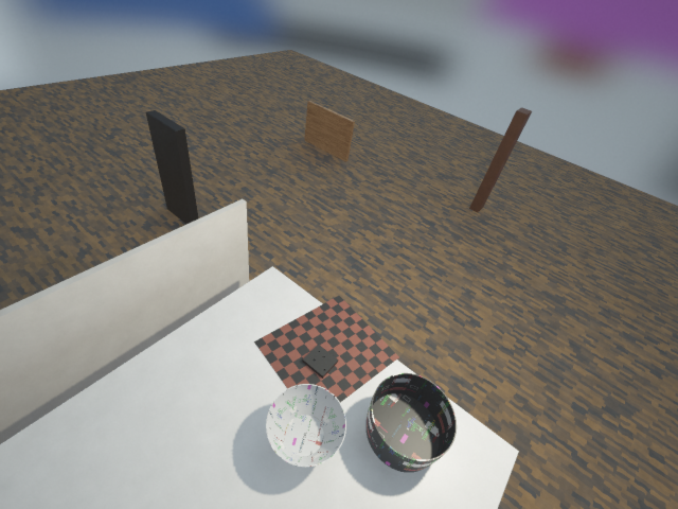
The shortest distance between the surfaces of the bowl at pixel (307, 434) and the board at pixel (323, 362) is 3.3 inches.
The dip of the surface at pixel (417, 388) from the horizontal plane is 86 deg.
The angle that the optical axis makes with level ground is 42 deg.
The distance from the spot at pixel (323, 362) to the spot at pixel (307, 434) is 7.6 inches.
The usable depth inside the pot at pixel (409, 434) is 3.8 inches.
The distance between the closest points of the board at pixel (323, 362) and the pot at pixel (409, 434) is 5.6 inches.
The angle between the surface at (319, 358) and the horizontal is 0 deg.
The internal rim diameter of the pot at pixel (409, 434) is 7.8 inches.
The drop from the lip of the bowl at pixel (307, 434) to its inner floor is 2.9 inches.
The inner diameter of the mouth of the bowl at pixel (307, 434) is 7.0 inches.
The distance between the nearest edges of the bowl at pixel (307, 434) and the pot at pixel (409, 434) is 2.2 inches.
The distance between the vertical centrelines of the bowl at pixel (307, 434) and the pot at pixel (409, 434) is 9.8 inches.
